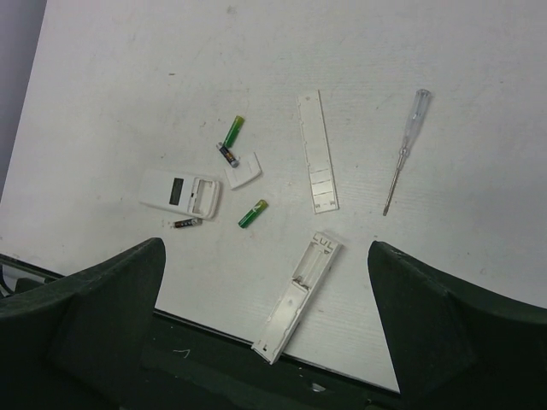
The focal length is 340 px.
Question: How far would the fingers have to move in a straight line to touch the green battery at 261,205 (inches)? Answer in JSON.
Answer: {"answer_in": 10.2}

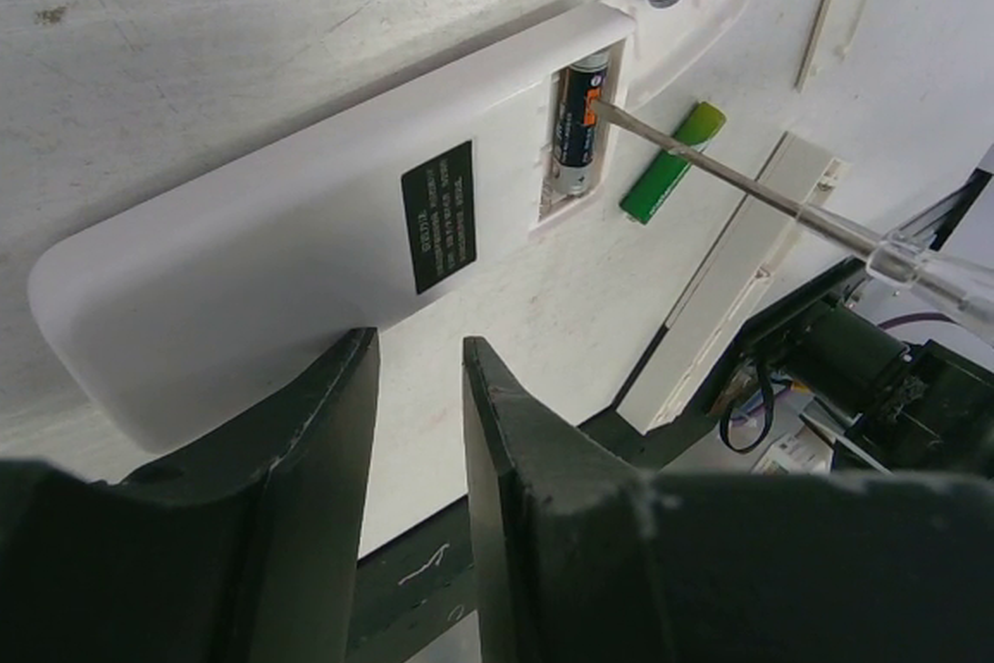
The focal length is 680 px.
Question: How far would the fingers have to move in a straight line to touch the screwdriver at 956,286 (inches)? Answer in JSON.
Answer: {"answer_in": 4.0}

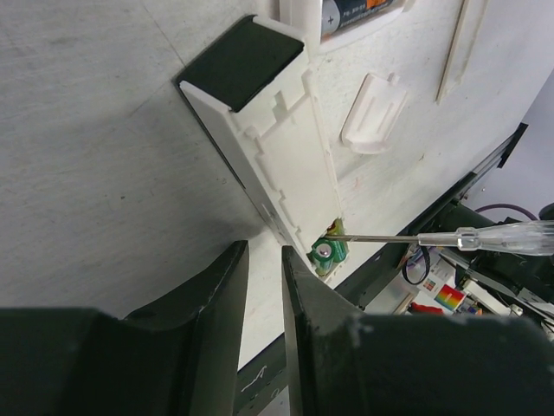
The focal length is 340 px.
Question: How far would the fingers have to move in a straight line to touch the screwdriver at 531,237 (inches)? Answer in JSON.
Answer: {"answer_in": 4.1}

